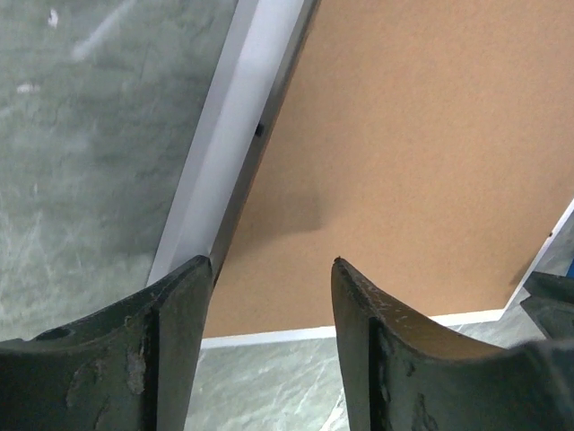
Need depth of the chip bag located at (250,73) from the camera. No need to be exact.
This image doesn't seem to have a chip bag in it.
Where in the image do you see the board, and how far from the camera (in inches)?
(442,135), 8 inches
